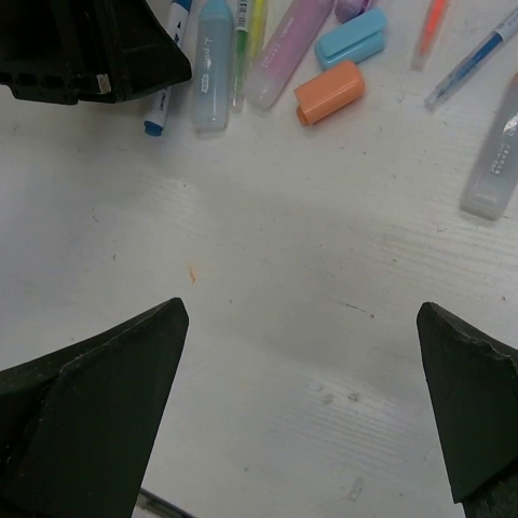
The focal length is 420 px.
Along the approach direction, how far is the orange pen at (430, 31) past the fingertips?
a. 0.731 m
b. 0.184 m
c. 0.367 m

b. 0.184 m

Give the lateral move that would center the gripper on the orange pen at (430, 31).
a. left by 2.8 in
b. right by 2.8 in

b. right by 2.8 in

